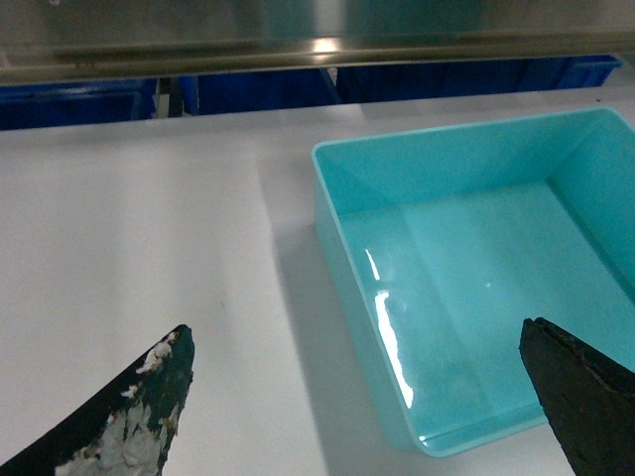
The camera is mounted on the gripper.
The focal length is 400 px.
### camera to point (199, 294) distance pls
0.360 meters

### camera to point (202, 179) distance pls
0.438 meters

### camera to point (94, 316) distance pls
0.342 meters

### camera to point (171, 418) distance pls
0.087 meters

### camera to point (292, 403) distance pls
0.313 meters

